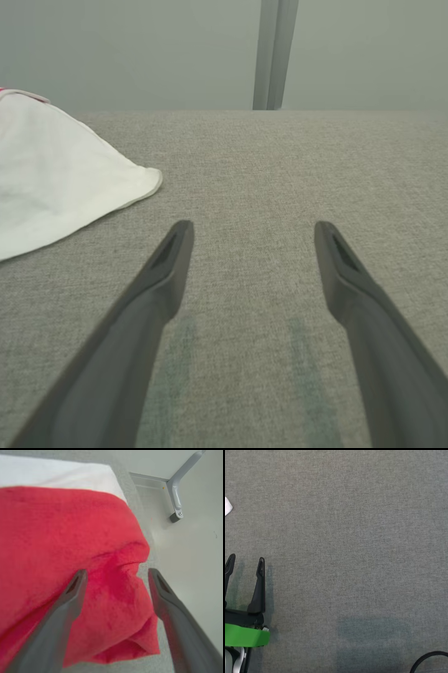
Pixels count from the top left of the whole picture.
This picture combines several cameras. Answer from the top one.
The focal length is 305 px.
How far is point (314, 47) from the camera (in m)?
0.561
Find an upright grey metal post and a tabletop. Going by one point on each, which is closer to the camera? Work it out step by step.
Upright grey metal post: pixel (273, 55), depth ~ 54.9 cm
Tabletop: pixel (406, 185), depth ~ 20.9 cm
Compare the depths: 20.9 < 54.9
Closer: tabletop
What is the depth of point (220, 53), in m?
0.522
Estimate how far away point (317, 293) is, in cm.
14.0
